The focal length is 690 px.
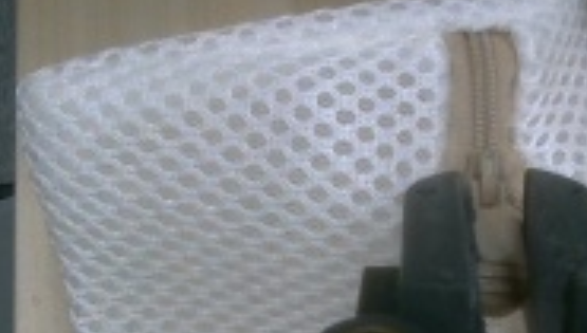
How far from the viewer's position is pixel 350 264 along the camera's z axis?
0.110m

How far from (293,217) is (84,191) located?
1.27 inches

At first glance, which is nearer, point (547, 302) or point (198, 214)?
point (547, 302)

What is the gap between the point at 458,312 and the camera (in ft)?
0.243

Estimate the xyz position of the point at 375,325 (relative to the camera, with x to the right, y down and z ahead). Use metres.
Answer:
(0.009, 0.017, 0.073)

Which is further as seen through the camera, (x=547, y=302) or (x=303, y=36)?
(x=303, y=36)

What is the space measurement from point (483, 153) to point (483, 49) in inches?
0.64

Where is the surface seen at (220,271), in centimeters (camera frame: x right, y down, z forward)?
(-1.1, 1.7, 11.4)

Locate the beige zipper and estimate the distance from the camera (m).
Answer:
(483, 99), 0.103 m

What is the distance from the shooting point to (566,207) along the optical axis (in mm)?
86

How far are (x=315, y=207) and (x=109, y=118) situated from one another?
0.108ft

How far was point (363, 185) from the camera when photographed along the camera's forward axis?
105 millimetres

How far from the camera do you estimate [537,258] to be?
83 millimetres

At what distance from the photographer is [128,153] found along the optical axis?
0.359ft

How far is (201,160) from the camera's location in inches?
4.23

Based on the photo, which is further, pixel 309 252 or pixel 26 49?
pixel 26 49

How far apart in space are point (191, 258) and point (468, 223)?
0.047 meters

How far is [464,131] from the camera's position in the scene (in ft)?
0.340
